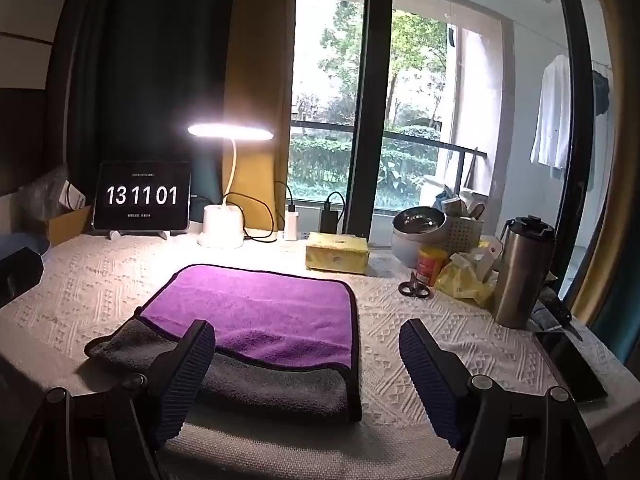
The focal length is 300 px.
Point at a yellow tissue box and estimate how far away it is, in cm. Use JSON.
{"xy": [328, 252], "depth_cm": 55.6}
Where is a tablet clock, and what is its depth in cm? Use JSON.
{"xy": [139, 196], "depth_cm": 63.1}
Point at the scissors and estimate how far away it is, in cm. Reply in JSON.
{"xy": [415, 289], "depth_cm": 51.0}
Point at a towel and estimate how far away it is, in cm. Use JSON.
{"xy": [285, 360], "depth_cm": 31.1}
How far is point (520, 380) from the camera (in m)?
0.264
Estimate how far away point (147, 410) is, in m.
0.063
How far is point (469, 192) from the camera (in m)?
2.177
